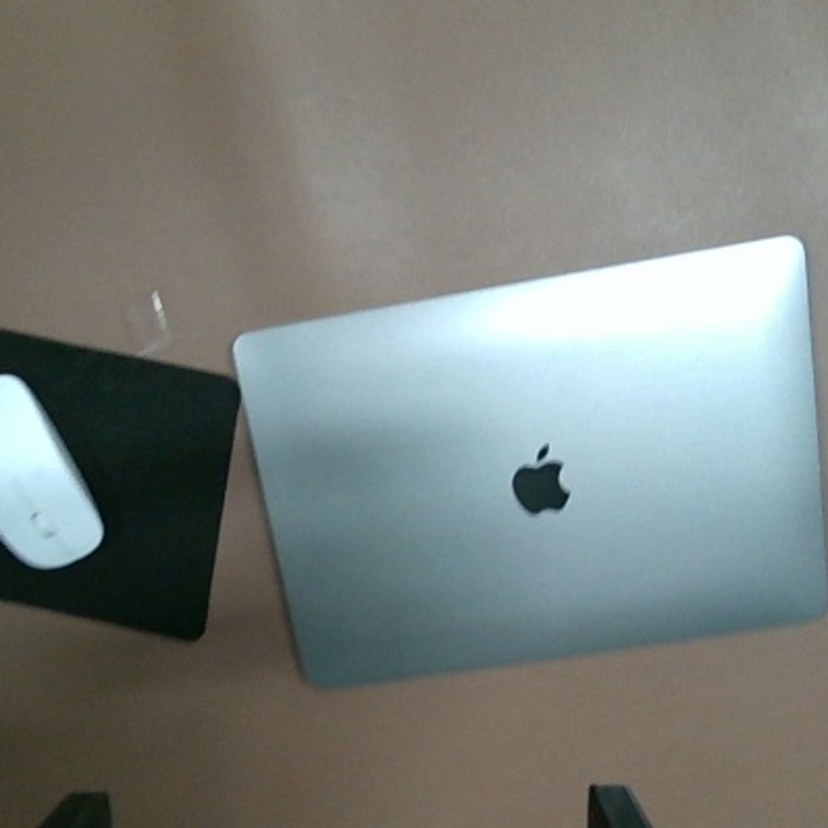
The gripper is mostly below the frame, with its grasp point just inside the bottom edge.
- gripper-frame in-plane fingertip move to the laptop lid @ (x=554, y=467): 9.1 cm right and 5.7 cm up
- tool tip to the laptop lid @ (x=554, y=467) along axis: 28.3 cm
